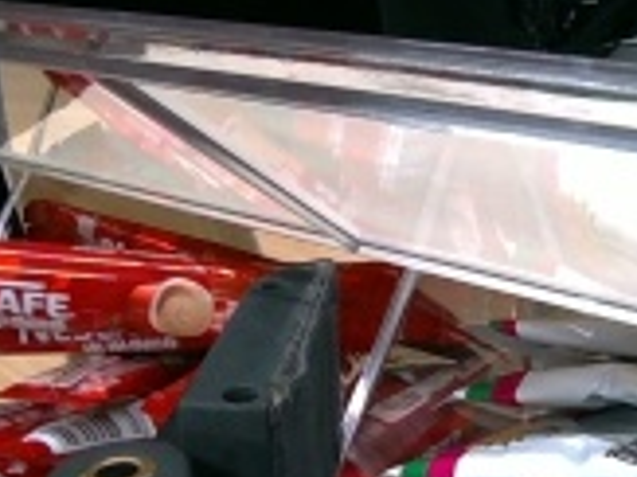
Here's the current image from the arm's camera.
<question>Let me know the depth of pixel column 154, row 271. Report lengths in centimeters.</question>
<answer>21 cm</answer>
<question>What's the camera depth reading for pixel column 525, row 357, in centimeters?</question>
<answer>19 cm</answer>
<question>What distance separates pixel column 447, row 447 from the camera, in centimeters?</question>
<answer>18 cm</answer>
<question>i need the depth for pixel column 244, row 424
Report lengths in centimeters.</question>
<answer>7 cm</answer>
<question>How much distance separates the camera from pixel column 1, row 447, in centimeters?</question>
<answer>20 cm</answer>
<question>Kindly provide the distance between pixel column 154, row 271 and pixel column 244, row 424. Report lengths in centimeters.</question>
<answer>15 cm</answer>
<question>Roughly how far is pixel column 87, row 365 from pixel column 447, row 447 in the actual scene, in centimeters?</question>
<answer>9 cm</answer>
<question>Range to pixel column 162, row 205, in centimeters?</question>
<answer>23 cm</answer>
